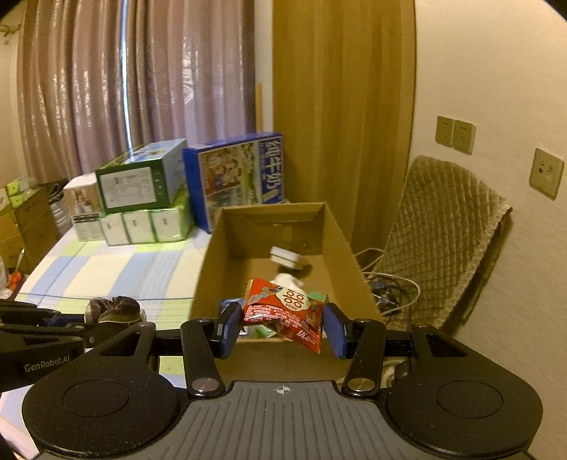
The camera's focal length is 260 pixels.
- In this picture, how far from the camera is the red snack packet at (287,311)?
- Close to 14.0 centimeters.
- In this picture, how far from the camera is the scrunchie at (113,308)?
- Close to 18.1 centimeters.
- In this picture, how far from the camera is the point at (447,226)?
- Close to 64.2 centimeters.
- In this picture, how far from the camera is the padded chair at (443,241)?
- Close to 65.5 centimeters.
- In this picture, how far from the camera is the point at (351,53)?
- Close to 66.1 centimeters.
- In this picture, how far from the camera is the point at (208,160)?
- Close to 60.5 centimeters.
